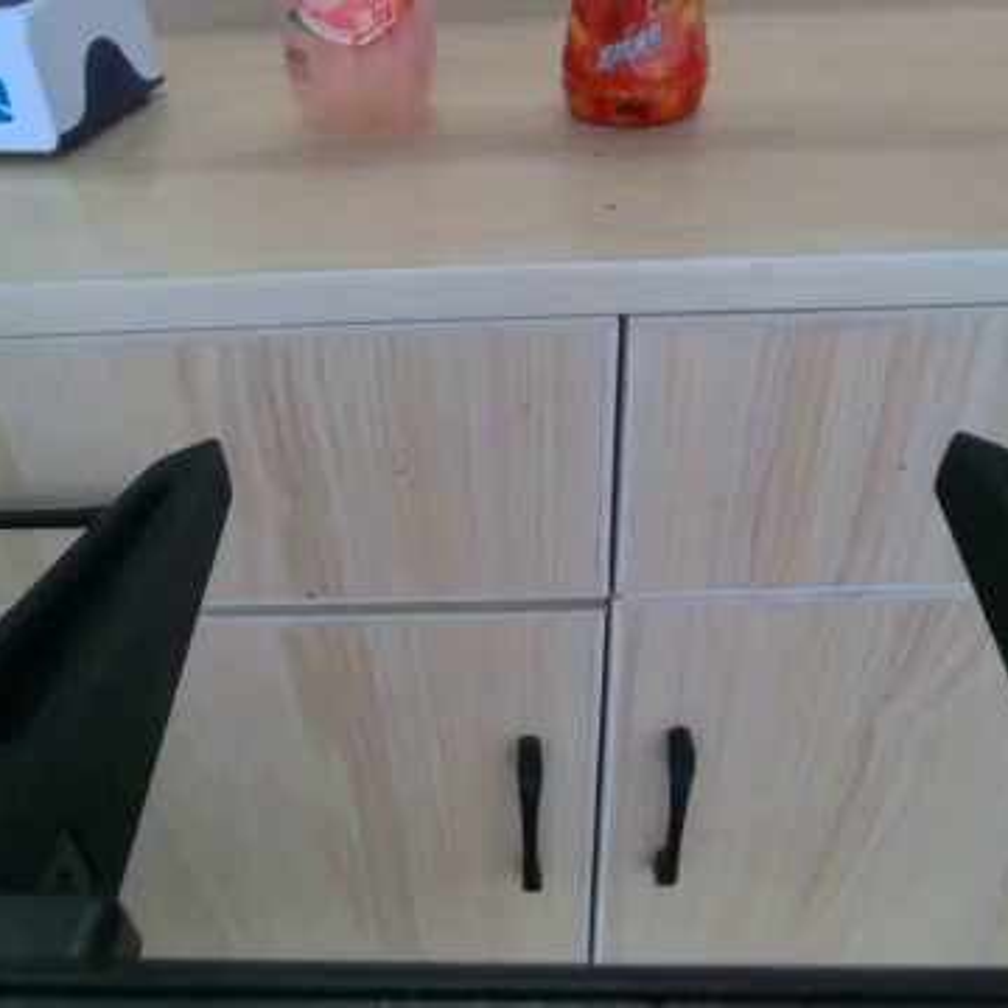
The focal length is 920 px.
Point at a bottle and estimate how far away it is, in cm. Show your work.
Position in the image: (634, 46)
Endpoints: (567, 63), (707, 63)
Size in the image = 707 - 567 = 140 px
Actual size ≈ 5.9 cm
Distance from the camera = focal length × actual size / size in the image = 920 × 5.9 / 140 = 38.8 cm
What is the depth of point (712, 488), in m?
0.350
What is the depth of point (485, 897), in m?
0.563
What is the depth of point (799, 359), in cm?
31.4
